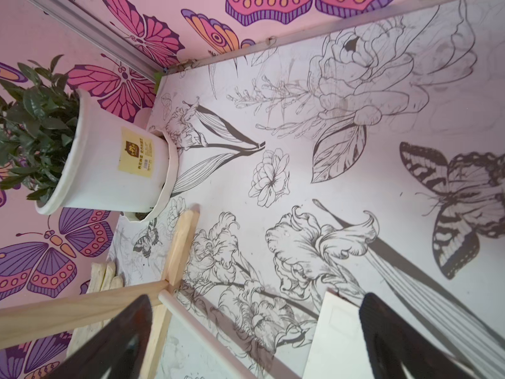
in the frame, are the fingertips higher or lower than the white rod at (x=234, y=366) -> In the frame, the fingertips appear higher than the white rod at (x=234, y=366).
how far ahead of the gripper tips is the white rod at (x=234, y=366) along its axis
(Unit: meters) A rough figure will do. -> Close to 0.05 meters.
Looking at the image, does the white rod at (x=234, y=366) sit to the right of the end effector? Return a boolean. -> false
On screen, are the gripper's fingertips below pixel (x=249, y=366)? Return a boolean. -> False.
